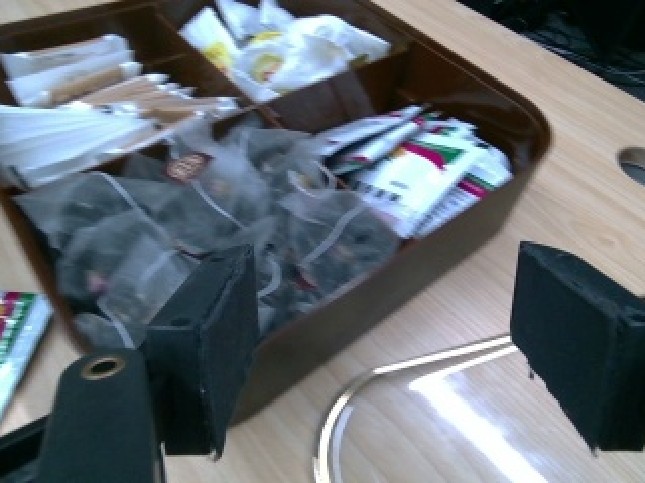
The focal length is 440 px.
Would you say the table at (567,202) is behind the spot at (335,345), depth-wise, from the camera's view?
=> yep
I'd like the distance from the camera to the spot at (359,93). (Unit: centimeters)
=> 29.2 cm
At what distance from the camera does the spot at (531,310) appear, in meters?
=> 0.089 m
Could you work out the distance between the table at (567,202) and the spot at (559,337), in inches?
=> 9.6 in
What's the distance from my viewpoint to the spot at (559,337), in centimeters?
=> 7.9 cm
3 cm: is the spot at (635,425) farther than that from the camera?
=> yep
